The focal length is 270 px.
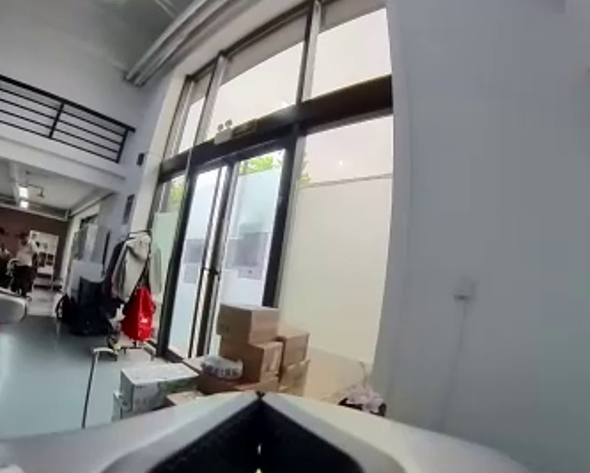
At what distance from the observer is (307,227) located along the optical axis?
206.8 centimetres

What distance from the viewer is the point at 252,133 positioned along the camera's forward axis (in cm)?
257.9

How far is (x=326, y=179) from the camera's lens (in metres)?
2.076

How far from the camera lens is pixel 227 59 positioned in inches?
142.75

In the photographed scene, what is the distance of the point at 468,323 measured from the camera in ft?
3.469

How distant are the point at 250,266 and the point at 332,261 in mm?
779

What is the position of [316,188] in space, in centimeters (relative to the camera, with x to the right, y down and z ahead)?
(17.0, -37.9, 211.2)

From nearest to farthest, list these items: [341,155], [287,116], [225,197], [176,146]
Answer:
[341,155], [287,116], [225,197], [176,146]

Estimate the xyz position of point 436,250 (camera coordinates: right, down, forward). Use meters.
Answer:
(0.679, 0.060, 1.220)

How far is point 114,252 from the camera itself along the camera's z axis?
2797mm

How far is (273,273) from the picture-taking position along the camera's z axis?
2.069m

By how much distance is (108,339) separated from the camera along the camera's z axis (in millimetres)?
2413

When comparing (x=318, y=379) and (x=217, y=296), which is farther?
(x=217, y=296)

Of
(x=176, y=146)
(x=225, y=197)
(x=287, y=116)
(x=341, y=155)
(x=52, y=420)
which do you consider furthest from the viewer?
(x=176, y=146)

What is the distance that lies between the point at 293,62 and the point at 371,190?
1848mm

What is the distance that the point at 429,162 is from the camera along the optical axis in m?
1.331

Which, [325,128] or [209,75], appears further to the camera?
[209,75]

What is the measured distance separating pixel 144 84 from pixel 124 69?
475mm

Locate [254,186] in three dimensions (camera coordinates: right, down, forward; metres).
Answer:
(-0.385, -0.480, 2.521)

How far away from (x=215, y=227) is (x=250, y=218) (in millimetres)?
461

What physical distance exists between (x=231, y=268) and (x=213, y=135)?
182.8 centimetres

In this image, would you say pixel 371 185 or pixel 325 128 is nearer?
pixel 371 185

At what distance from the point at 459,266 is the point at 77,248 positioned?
5.339 meters
